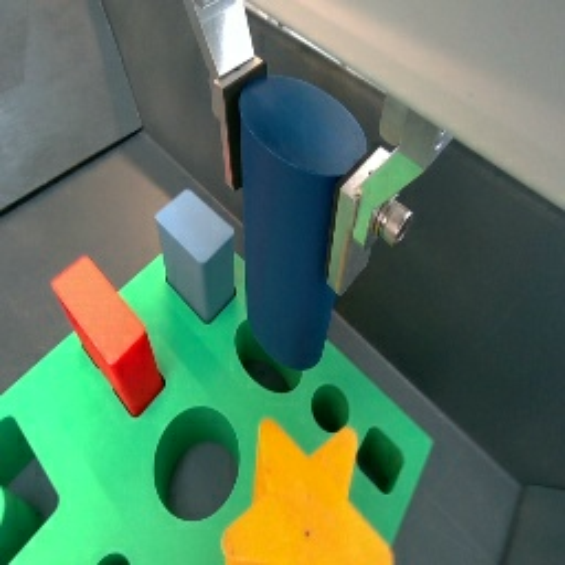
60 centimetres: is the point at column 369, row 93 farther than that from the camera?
No
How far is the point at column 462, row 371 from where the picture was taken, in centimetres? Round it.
I'd estimate 27 centimetres.
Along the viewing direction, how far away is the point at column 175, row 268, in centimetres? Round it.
Estimated at 25 centimetres.
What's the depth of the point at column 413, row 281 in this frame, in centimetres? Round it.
About 28 centimetres from the camera.
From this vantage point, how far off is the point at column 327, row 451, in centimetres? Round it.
12 centimetres.
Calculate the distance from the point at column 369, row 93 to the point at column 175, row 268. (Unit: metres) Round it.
Approximately 0.18 metres.
